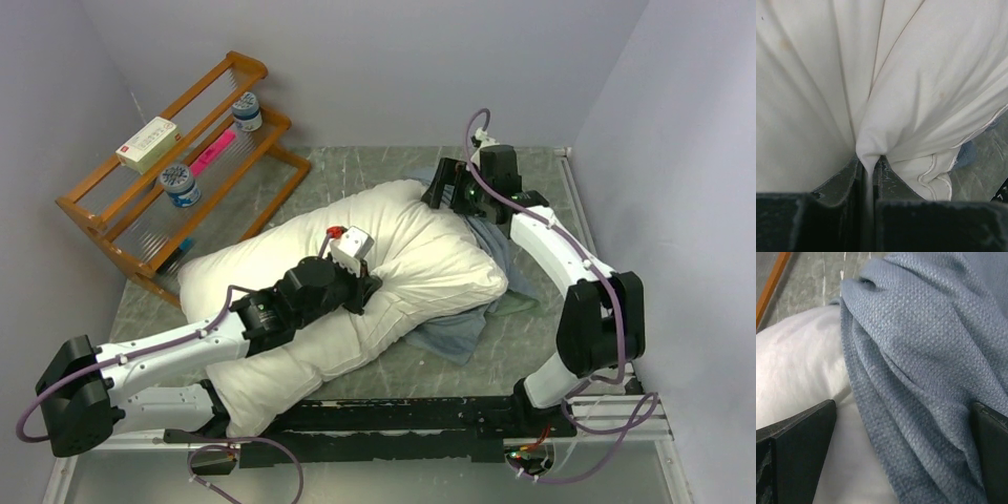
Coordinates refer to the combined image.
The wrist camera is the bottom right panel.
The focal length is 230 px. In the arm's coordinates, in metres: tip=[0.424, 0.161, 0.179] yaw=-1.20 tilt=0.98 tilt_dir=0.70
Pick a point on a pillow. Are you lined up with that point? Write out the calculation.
Pillow: pixel (775, 378)
Going straight down, the gripper lands at: (903, 405)
Gap right in the picture ≈ -0.079 m
Gap up in the picture ≈ 0.018 m
Picture right, in the arm's axes = (cos(yaw), sin(yaw)) = (cos(-1.20), sin(-1.20)) = (0.362, -0.932)
Picture up, in the arm's axes = (-sin(yaw), cos(yaw)) = (0.932, 0.362)
Move = gap right * picture right + gap up * picture up = -0.079 * (0.362, -0.932) + 0.018 * (0.932, 0.362) = (-0.012, 0.080) m
Goal = tip + move = (0.424, 0.161) + (-0.012, 0.080) = (0.412, 0.241) m
Distance to move = sqrt((-0.012)^2 + 0.080^2) = 0.081 m
Lined up (within 0.02 m)? 0.081 >= 0.02, so no
